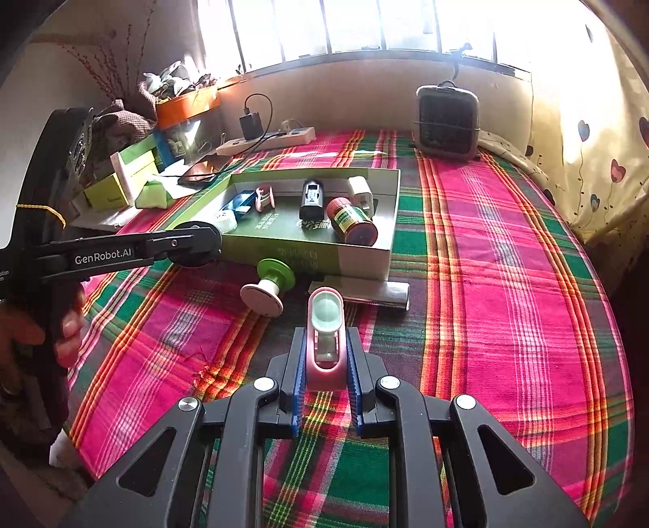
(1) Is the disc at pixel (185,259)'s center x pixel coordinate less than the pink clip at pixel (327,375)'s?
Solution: yes
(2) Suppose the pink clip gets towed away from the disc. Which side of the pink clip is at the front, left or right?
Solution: right
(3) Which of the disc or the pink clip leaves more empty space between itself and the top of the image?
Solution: the pink clip
